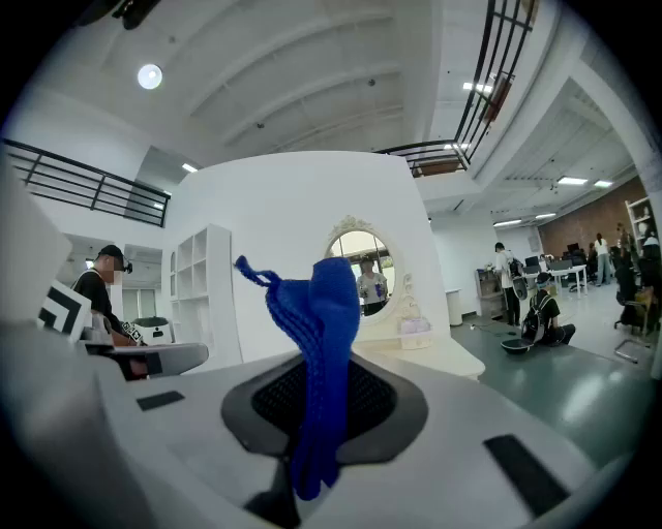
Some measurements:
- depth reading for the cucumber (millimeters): No cucumber visible.
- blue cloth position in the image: (316, 362)
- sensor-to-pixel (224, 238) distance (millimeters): 1277
